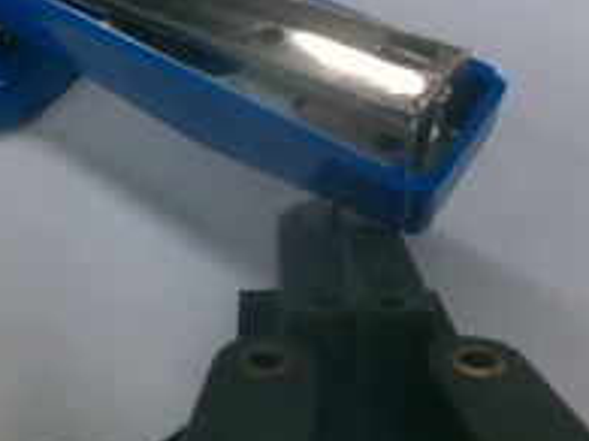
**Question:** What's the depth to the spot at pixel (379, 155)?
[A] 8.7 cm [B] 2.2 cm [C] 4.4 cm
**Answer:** A

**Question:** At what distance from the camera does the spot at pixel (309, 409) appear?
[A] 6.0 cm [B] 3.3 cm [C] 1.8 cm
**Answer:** A

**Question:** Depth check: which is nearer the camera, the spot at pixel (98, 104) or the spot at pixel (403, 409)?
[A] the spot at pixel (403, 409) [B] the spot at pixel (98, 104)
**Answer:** A

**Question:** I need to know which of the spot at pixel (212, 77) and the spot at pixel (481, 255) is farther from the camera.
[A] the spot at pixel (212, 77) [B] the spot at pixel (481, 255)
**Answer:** B

